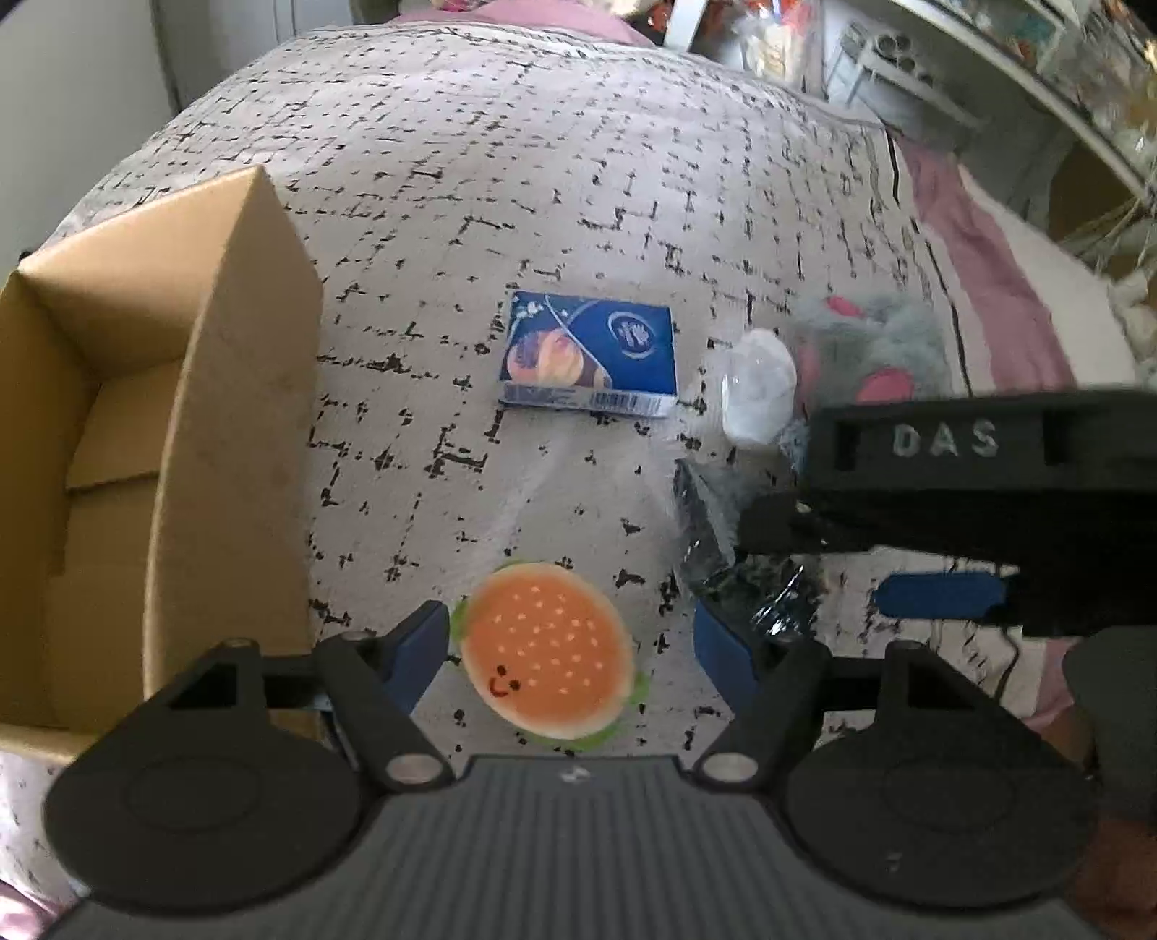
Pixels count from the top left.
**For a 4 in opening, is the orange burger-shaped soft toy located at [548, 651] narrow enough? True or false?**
True

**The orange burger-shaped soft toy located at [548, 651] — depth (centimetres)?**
14.2 cm

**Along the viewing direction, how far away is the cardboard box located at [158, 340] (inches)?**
7.6 in

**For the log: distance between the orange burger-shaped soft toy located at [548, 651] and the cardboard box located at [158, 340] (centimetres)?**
22.8 cm

